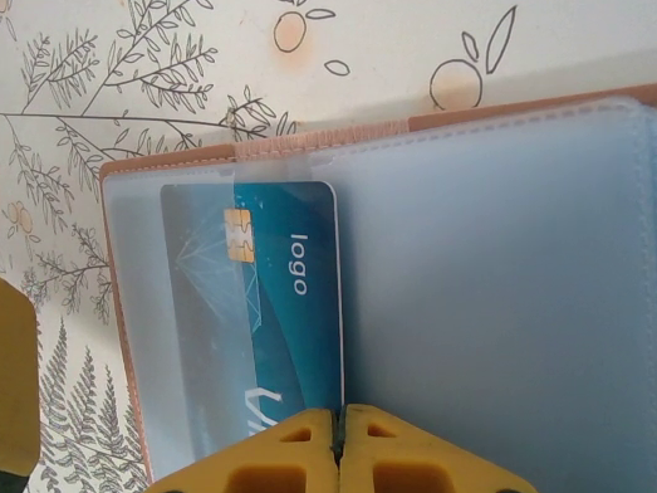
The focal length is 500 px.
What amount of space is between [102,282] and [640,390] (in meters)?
0.15

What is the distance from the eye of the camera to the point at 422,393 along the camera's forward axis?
0.300 feet

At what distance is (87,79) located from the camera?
150 mm

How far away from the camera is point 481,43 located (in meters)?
0.08

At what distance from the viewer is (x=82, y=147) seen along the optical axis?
6.23 inches

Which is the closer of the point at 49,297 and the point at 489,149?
the point at 489,149

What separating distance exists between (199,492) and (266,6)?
93mm

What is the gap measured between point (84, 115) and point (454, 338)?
0.13 meters

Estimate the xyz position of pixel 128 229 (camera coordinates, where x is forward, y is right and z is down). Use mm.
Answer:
(140, -56, -5)

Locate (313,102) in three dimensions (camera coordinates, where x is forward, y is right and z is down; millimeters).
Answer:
(103, -3, -30)

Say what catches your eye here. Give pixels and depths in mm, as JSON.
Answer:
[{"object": "teal credit card", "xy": [266, 293], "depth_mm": 97}]

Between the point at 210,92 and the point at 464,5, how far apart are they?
0.06 m

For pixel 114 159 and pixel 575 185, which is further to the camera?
pixel 114 159

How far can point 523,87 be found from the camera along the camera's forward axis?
79 millimetres

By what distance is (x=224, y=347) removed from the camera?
4.48 inches

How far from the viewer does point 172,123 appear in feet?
0.43

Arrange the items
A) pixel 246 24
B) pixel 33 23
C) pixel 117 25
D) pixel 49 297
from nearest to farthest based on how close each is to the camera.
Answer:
pixel 246 24
pixel 117 25
pixel 33 23
pixel 49 297

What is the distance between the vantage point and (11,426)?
0.332 ft
